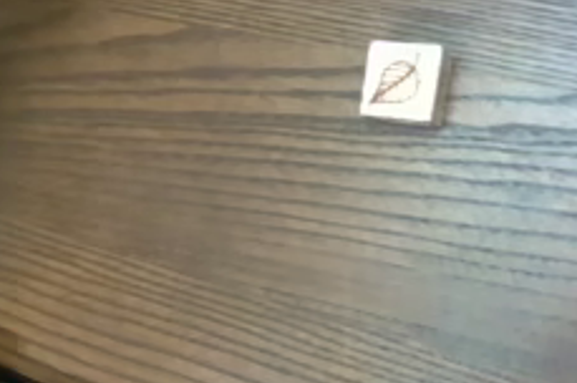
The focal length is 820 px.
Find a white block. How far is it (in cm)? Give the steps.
Location: (406, 74)
Opposite edges: (367, 80), (445, 85)
Apparent size = sqrt((445 - 367)^2 + (85 - 80)^2) = 78 px
Actual size ≈ 3.1 cm
Depth = focal length * actual size / apparent size = 820 * 3.1 / 78 = 32.6 cm
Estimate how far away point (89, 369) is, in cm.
45.1
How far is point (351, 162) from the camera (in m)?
0.375
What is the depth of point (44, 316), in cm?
46.1
